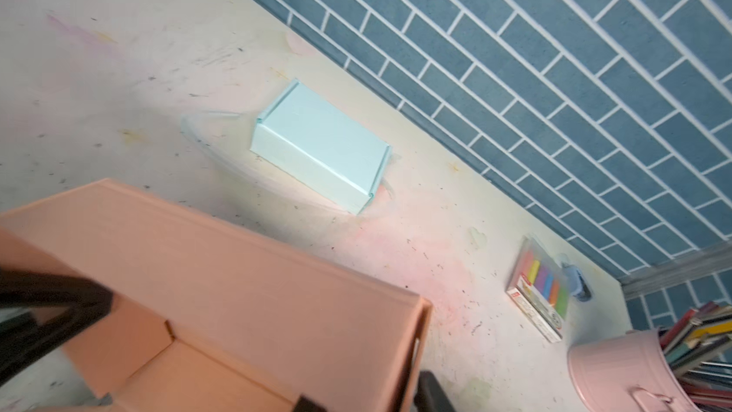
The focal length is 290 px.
(1) Is the light blue paper box at [307, 138] too wide for fingers limited to a 0.07 m opening? (yes/no)
Solution: Yes
(2) Moving the light blue paper box at [307, 138] horizontally to reach the pink bucket at [626, 382]: right or left?
Solution: right
(3) Should the pink bucket at [626, 382] go down or up in the frame in order to reach the light blue paper box at [307, 138]?
Solution: up
